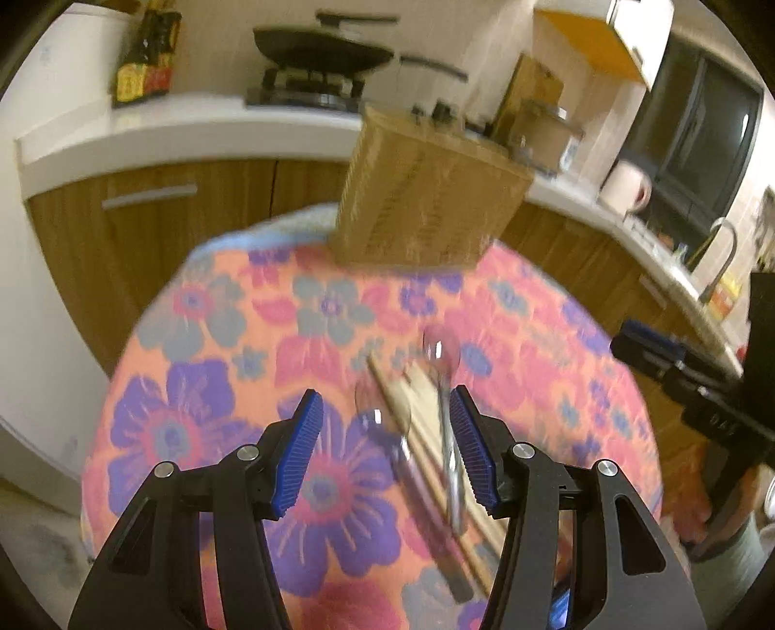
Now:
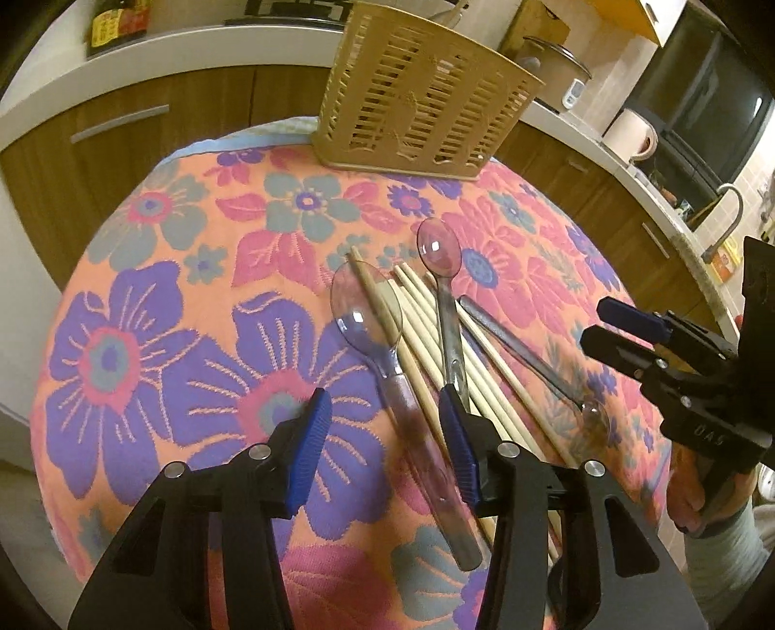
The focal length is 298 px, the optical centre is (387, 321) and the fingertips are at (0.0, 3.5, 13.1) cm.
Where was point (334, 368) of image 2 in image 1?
[359, 453]
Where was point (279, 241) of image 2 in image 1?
[310, 345]
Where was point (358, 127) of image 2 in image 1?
[372, 233]
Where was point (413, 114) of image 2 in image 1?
[420, 218]
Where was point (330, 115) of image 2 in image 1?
[348, 222]
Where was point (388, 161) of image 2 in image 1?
[398, 261]
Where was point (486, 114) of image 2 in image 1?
[484, 211]
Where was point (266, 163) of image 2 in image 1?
[292, 265]
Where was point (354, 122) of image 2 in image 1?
[369, 229]
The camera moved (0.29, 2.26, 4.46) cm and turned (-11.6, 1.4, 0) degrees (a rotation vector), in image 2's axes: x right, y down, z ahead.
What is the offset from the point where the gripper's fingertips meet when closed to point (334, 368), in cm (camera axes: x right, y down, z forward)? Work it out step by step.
Same point in image 1: (359, 453)
Lens distortion: too large to triangulate
Depth: about 13.9 cm
Right of the camera = (x - centre x) * depth / focal length = (334 - 387) * 13.9 / 298 = -2.5 cm
Down from the camera = (y - centre y) * depth / focal length = (368 - 321) * 13.9 / 298 = 2.2 cm
Offset = (right, down, depth) - fingertips = (-2.5, 2.2, 13.9) - (0.0, 3.5, 13.1) = (-2.5, -1.3, 0.8) cm
Between the fingers? maybe
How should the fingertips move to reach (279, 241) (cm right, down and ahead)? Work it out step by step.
Same point in image 1: (310, 345)
Lens distortion: too large to triangulate
Depth: about 16.7 cm
Right of the camera: about -6.5 cm
Down from the camera: about -4.8 cm
Offset = (right, down, depth) - fingertips = (-6.5, -4.8, 16.7) - (0.0, 3.5, 13.1) = (-6.5, -8.3, 3.6) cm
Between the fingers? no
